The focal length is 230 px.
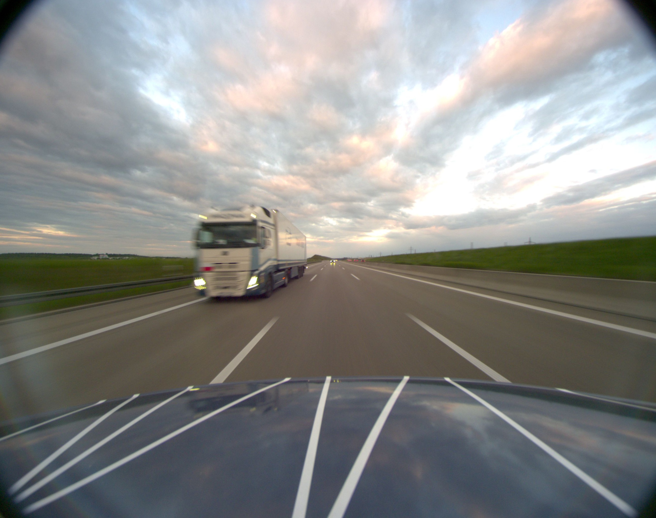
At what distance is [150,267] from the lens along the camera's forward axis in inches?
619

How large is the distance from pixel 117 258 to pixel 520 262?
156 feet

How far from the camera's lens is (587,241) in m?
31.0

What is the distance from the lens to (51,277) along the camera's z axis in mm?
9835

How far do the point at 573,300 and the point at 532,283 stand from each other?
143 cm

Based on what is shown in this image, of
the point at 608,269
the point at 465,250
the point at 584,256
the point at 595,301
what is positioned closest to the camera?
the point at 595,301

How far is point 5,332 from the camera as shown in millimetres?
5899

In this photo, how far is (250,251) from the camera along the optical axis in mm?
8372

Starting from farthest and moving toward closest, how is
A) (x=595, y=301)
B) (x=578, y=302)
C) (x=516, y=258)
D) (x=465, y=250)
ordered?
(x=465, y=250) → (x=516, y=258) → (x=578, y=302) → (x=595, y=301)

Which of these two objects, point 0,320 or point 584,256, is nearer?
point 0,320

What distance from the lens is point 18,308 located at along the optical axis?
21.1ft

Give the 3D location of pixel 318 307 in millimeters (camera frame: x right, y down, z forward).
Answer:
(-362, 1588, 7947)

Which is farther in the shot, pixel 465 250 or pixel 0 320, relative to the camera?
pixel 465 250

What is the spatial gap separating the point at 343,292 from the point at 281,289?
3673mm

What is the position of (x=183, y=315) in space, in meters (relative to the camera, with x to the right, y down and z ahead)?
(-4.62, 1.72, 7.30)

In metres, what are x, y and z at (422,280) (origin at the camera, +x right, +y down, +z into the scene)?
(6.50, 1.35, 16.16)

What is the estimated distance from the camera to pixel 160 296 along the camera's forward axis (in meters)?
11.7

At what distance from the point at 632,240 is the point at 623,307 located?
3340cm

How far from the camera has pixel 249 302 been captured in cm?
946

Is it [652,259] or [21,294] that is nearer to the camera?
[21,294]

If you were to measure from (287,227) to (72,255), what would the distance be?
1055cm

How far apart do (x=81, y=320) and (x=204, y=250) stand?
397 centimetres

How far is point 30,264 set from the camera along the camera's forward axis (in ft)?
31.7
